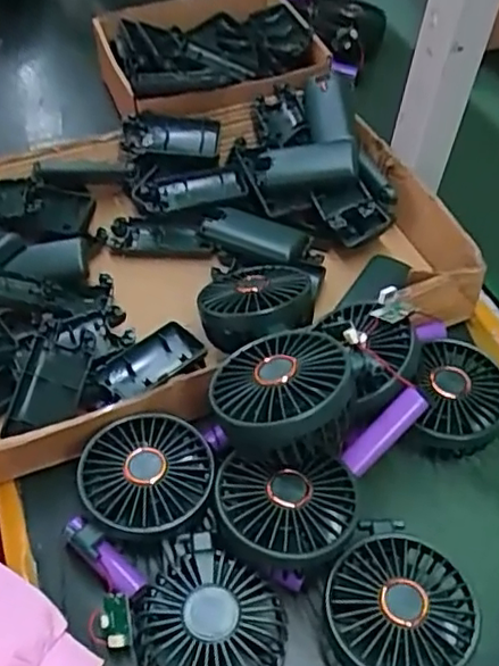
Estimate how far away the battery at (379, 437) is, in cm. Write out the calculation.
Endpoints: (346, 469), (421, 394)
Real span ≈ 6.9 cm
Apparent span = √((421 − 346)² + (469 − 394)²) = 106 px
Focal length ≈ 690 px
Depth = focal length × real span ÷ apparent span = 690 × 6.9 ÷ 106 = 44.9 cm
